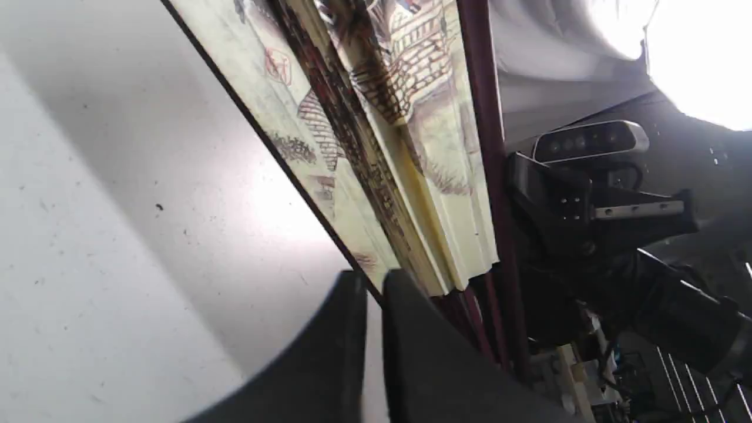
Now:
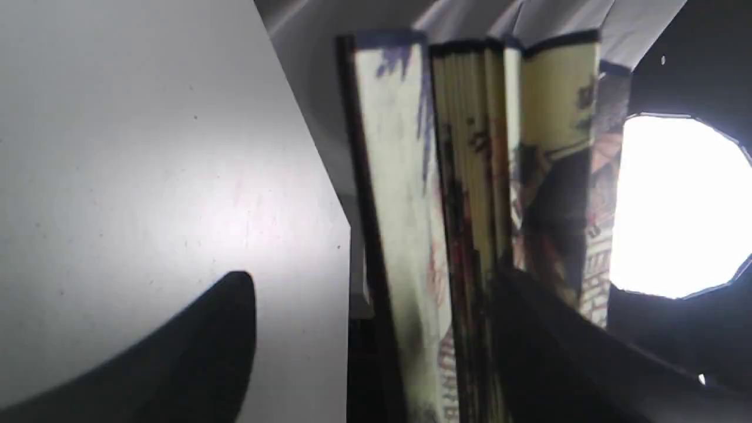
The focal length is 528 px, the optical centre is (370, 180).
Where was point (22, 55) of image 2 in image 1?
out of view
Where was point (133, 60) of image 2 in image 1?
out of view
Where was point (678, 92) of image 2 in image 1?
out of view
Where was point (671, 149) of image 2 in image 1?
out of view
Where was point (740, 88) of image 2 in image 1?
out of view
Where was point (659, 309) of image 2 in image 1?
out of view
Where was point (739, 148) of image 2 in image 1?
out of view
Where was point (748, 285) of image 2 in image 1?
out of view
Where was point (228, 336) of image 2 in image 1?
on the gripper
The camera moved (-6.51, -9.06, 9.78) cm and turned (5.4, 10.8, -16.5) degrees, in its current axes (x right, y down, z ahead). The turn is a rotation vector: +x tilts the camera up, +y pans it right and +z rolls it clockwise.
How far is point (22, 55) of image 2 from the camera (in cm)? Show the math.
In image 1: out of view, so can't triangulate
Estimated depth: about 14.6 cm
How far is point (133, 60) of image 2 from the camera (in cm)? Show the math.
In image 1: out of view, so can't triangulate
Estimated depth: about 20.2 cm
